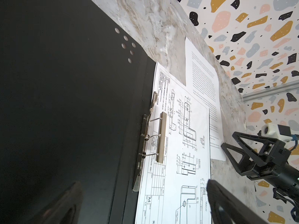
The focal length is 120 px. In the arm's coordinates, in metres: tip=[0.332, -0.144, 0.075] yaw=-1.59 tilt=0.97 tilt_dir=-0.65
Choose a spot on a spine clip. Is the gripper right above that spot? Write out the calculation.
Spine clip: at (159, 139)
Going straight down, the gripper lands at: (108, 179)
Error right in the picture ≈ 0.062 m
Error up in the picture ≈ 0.042 m
Picture right, in the arm's axes = (cos(yaw), sin(yaw)) = (cos(-1.59), sin(-1.59)) = (-0.019, -1.000)
Picture up, in the arm's axes = (-sin(yaw), cos(yaw)) = (1.000, -0.019)
Move = error right * picture right + error up * picture up = 0.062 * (-0.019, -1.000) + 0.042 * (1.000, -0.019) = (0.041, -0.063) m
Target = tip + move = (0.332, -0.144) + (0.041, -0.063) = (0.373, -0.207) m
Distance to move = sqrt(0.041^2 + (-0.063)^2) = 0.075 m
Lined up (within 0.02 m)? 0.075 >= 0.02, so no
